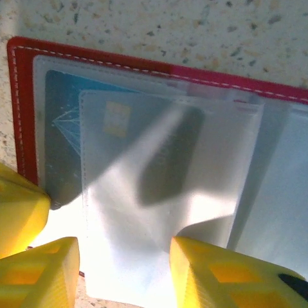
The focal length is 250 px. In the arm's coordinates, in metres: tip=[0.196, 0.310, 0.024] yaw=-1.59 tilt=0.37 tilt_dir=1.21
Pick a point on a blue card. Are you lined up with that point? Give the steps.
Blue card: at (62, 108)
Going straight down, the gripper lands at: (132, 234)
Offset right in the image ~ -0.026 m
Offset up in the image ~ 0.050 m
Image right, in the arm's axes = (cos(yaw), sin(yaw)) = (cos(-1.59), sin(-1.59)) = (-0.019, -1.000)
Image up, in the arm's axes = (-sin(yaw), cos(yaw)) = (1.000, -0.019)
Move = offset right * image right + offset up * image up = -0.026 * (-0.019, -1.000) + 0.050 * (1.000, -0.019) = (0.050, 0.025) m
Goal = tip + move = (0.196, 0.310) + (0.050, 0.025) = (0.246, 0.335) m
Length of the move = sqrt(0.050**2 + 0.025**2) = 0.056 m
Lined up (within 0.02 m)? 0.056 >= 0.02, so no
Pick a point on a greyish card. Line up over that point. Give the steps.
Greyish card: at (132, 128)
Going straight down, the gripper lands at: (132, 234)
Offset right in the image ~ 0.001 m
Offset up in the image ~ 0.045 m
Image right, in the arm's axes = (cos(yaw), sin(yaw)) = (cos(-1.59), sin(-1.59)) = (-0.019, -1.000)
Image up, in the arm's axes = (-sin(yaw), cos(yaw)) = (1.000, -0.019)
Move = offset right * image right + offset up * image up = 0.001 * (-0.019, -1.000) + 0.045 * (1.000, -0.019) = (0.045, -0.002) m
Goal = tip + move = (0.196, 0.310) + (0.045, -0.002) = (0.241, 0.308) m
Length of the move = sqrt(0.045**2 + (-0.002)**2) = 0.045 m
Lined up before the move (within 0.02 m)? 0.045 >= 0.02, so no
